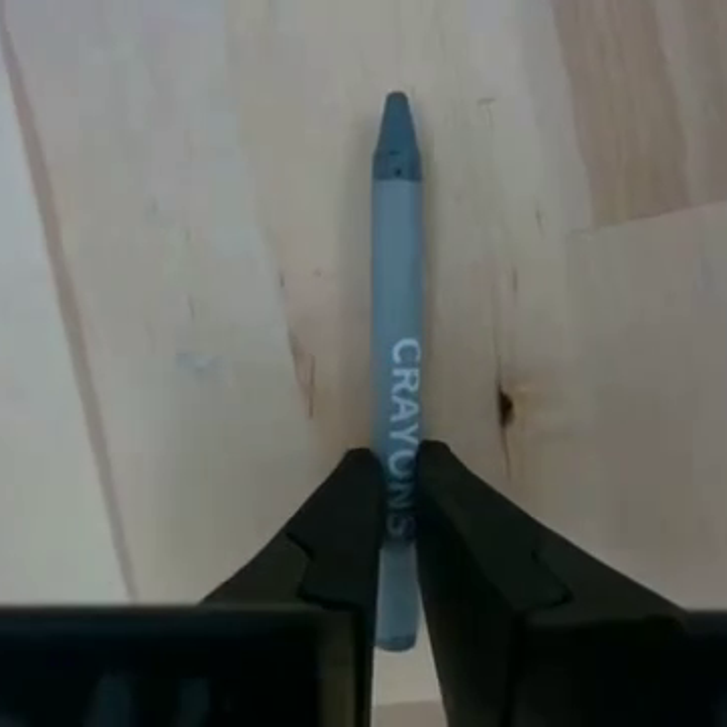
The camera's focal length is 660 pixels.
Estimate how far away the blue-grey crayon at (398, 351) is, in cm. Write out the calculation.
Real span ≈ 8.0 cm
Edge pixels: (398, 93), (398, 649)
Span in pixels = 649 - 93 = 556 px
Depth = focal length × real span / span in pixels = 660 × 8.0 / 556 = 9.5 cm
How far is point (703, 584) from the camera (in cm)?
8.9
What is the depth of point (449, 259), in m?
0.09
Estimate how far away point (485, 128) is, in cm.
8.6
